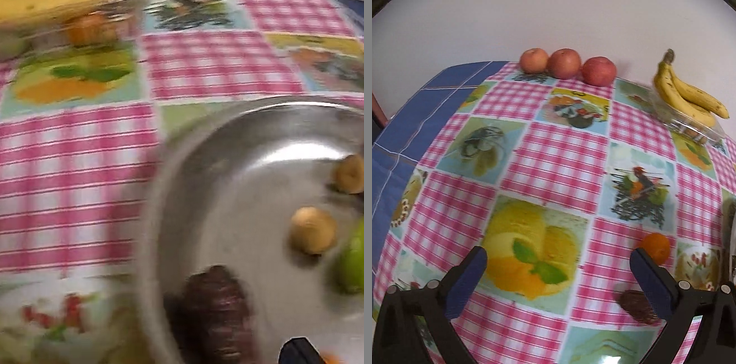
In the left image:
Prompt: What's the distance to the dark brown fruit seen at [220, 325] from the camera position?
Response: 156 mm

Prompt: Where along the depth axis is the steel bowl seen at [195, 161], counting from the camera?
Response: 213 mm

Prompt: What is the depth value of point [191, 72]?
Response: 300 mm

